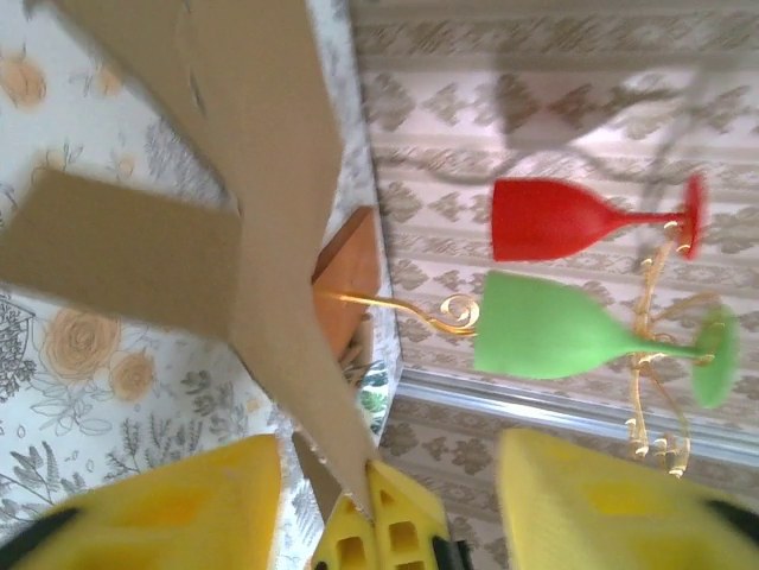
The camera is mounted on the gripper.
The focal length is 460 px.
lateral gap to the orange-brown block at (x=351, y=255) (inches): left 1.5
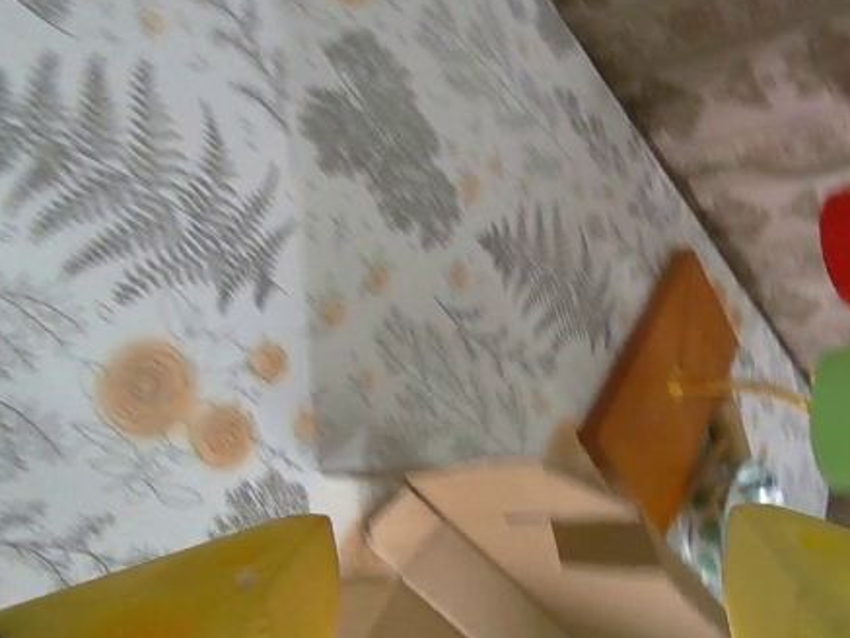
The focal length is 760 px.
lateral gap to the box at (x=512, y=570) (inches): left 0.2
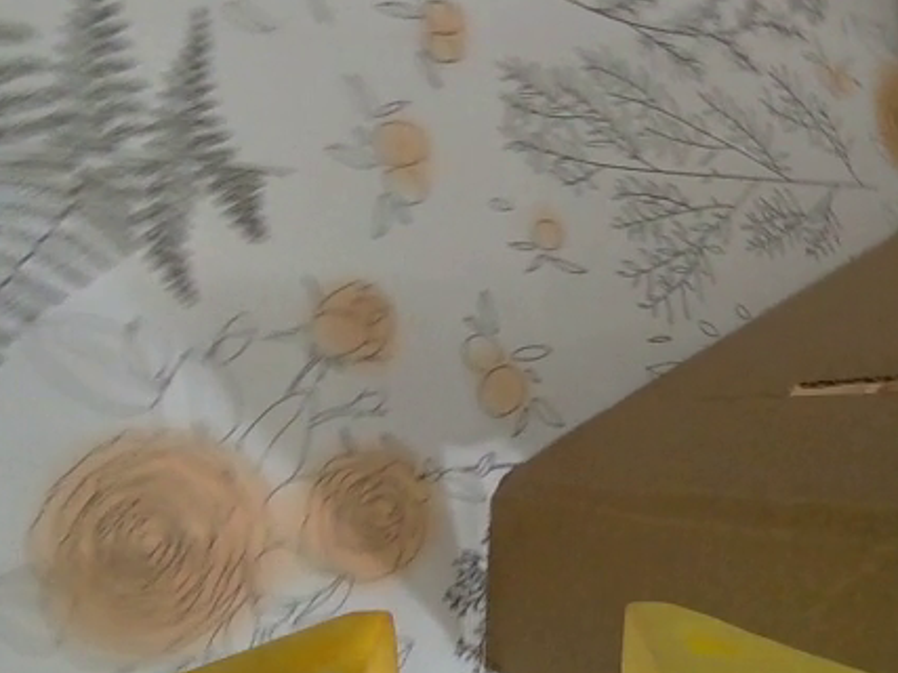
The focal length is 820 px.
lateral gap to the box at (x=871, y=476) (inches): right 2.0
